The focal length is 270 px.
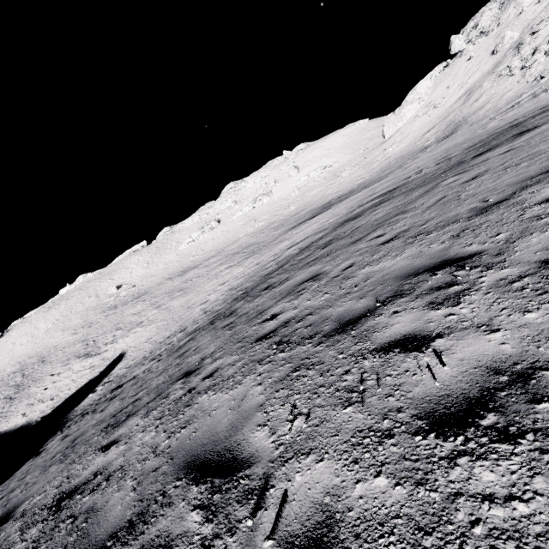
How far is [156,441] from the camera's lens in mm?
4250

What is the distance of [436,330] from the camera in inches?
117

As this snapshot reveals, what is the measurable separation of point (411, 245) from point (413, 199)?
595 centimetres

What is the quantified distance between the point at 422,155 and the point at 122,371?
127 feet

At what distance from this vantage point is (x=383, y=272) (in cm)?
541

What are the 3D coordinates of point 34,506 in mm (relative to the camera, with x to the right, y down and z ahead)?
(-4258, 4121, 4875)

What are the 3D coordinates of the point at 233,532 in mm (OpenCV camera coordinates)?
(-307, 1940, 2066)

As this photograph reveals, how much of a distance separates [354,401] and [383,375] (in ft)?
1.34

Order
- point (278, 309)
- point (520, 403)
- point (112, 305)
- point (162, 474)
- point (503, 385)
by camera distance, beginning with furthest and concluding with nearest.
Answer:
point (112, 305)
point (278, 309)
point (162, 474)
point (503, 385)
point (520, 403)

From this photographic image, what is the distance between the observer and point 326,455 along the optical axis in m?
2.23

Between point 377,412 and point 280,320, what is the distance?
3.98 meters

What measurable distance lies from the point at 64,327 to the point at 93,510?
66191 millimetres

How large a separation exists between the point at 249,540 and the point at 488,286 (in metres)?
3.45

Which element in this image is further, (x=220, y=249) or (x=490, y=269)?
(x=220, y=249)

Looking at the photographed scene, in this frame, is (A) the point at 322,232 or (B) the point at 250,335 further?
(A) the point at 322,232

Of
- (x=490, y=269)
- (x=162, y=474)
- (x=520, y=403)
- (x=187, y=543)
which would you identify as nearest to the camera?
(x=520, y=403)

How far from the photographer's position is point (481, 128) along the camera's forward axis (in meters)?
26.1

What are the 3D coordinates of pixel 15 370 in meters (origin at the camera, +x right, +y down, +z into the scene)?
(-43.04, 15.86, 45.53)

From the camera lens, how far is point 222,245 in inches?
2386

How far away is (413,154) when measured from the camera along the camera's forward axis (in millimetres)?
37750

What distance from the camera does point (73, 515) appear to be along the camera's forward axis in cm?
369

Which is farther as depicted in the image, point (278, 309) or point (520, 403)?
point (278, 309)

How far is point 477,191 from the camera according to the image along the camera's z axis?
720 cm
